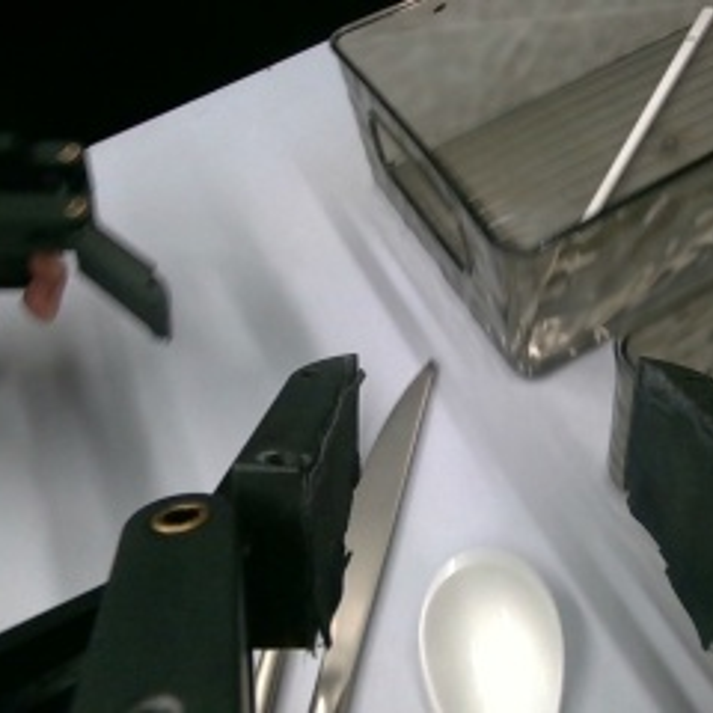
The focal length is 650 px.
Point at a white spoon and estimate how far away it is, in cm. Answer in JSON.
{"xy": [488, 631], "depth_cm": 19.7}
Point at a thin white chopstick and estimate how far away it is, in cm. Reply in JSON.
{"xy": [678, 66], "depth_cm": 33.6}
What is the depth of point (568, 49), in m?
0.34
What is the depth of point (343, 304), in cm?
29.5
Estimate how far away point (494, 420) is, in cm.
24.8
